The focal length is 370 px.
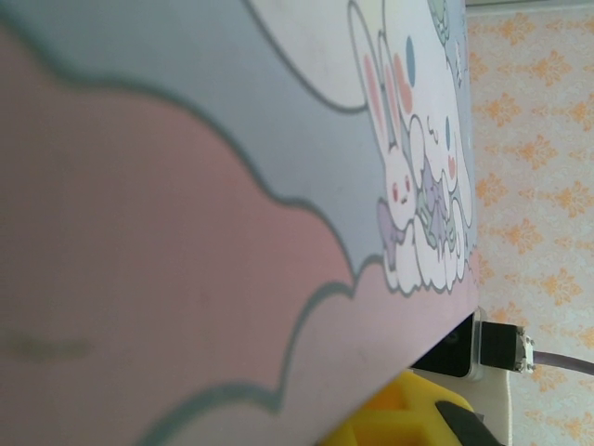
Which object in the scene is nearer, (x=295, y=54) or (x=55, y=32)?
(x=55, y=32)

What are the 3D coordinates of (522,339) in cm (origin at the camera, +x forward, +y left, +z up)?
(19.0, -12.1, -6.1)

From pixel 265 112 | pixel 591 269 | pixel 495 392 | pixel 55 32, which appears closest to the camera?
pixel 55 32

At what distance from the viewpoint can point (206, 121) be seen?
0.046m

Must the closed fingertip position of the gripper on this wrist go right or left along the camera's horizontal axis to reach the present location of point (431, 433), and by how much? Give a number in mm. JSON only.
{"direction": "right", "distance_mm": 20}

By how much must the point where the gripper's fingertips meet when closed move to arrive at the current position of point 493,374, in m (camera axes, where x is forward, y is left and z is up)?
(0.090, -0.101, -0.042)

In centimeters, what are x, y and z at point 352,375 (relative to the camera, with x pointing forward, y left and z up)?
(6.7, -1.1, -2.8)

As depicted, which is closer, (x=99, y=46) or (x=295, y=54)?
(x=99, y=46)

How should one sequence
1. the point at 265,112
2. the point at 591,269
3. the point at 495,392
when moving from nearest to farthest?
the point at 265,112
the point at 495,392
the point at 591,269

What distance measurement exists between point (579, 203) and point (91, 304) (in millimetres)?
725

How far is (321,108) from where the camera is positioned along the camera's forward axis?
0.067m

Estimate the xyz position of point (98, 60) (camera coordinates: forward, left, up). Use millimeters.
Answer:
(36, 19, 16)

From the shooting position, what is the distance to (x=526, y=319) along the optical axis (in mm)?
593

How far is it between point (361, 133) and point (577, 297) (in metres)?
0.669

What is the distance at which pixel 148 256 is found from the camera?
1.55 inches

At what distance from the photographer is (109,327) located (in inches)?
1.42

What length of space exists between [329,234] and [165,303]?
3.3 cm

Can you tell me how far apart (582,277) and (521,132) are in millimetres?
254

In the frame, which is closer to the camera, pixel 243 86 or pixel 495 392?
pixel 243 86

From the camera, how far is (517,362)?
0.178 metres

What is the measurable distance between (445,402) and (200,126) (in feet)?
0.195

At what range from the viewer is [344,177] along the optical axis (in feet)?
0.235

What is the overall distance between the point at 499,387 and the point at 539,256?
1.687 feet

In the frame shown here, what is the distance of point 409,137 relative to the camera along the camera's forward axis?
10.4cm

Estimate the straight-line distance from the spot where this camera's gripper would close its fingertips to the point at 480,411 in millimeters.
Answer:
136

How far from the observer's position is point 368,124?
0.082 metres

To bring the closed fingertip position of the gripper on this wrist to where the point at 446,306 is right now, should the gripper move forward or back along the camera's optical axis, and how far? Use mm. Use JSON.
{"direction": "forward", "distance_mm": 27}
